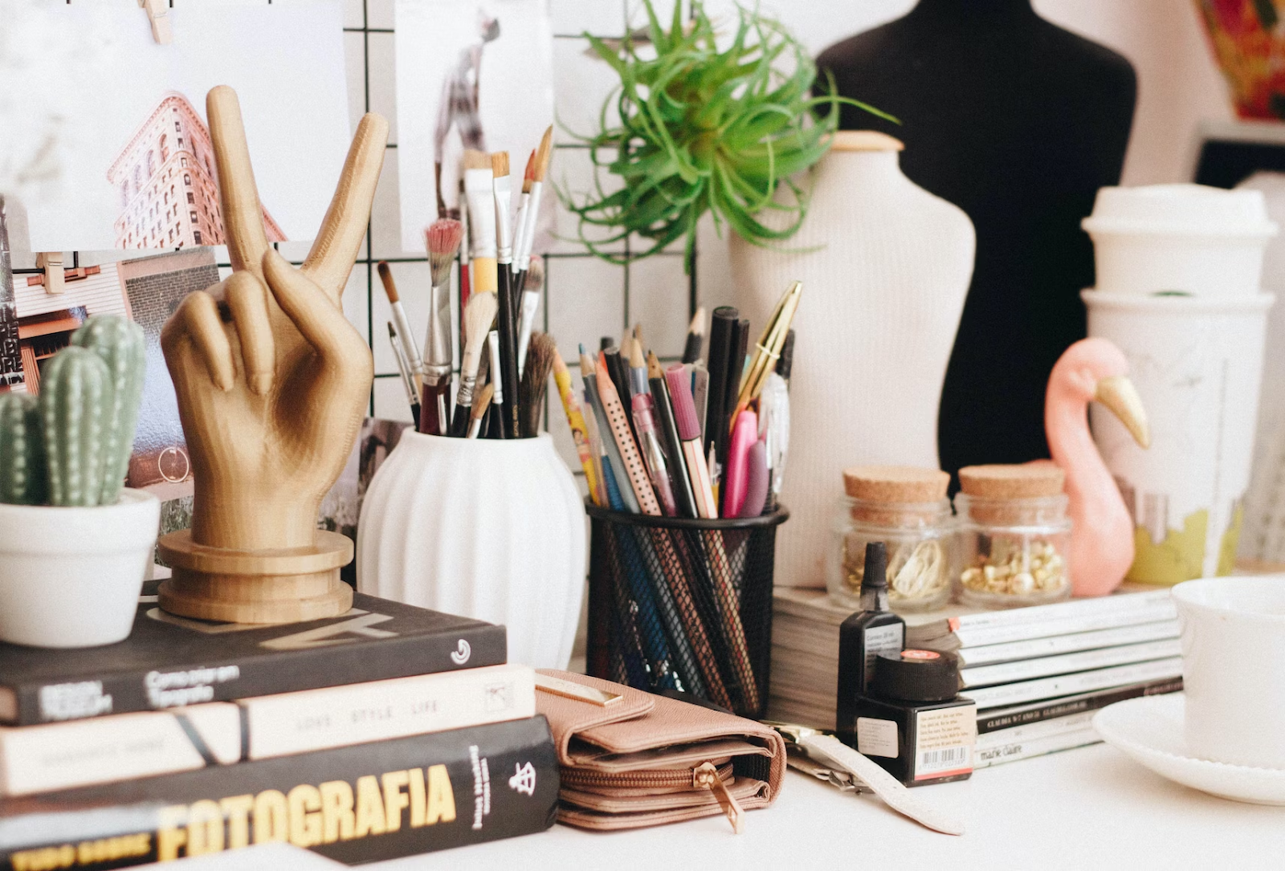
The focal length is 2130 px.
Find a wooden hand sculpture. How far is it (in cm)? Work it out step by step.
Location: (269, 398)
Edge pixels: (234, 94), (250, 622)
Span in the image = √((250 - 234)² + (622 - 94)²) = 528 px
Actual span ≈ 22.1 cm
Distance = focal length × actual span / span in the image = 2130 × 22.1 / 528 = 89.2 cm
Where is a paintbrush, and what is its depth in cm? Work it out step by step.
Location: (507, 301)
Edge pixels: (499, 152), (511, 437)
Span in the image = √((511 - 499)² + (437 - 152)²) = 285 px
Actual span ≈ 13.3 cm
Distance = focal length × actual span / span in the image = 2130 × 13.3 / 285 = 99.4 cm
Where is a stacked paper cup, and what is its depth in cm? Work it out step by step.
Location: (1182, 363)
Edge pixels: (1179, 185), (1186, 578)
Span in the image = √((1186 - 1179)² + (578 - 185)²) = 393 px
Actual span ≈ 21.5 cm
Distance = focal length × actual span / span in the image = 2130 × 21.5 / 393 = 116.5 cm
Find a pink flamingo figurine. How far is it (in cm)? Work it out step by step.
Location: (1089, 466)
Edge pixels: (1086, 340), (1099, 595)
Span in the image = √((1099 - 1086)² + (595 - 340)²) = 255 px
Actual span ≈ 13.6 cm
Distance = focal length × actual span / span in the image = 2130 × 13.6 / 255 = 113.6 cm
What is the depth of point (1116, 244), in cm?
117.9
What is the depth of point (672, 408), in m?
1.004
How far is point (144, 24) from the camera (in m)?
0.996
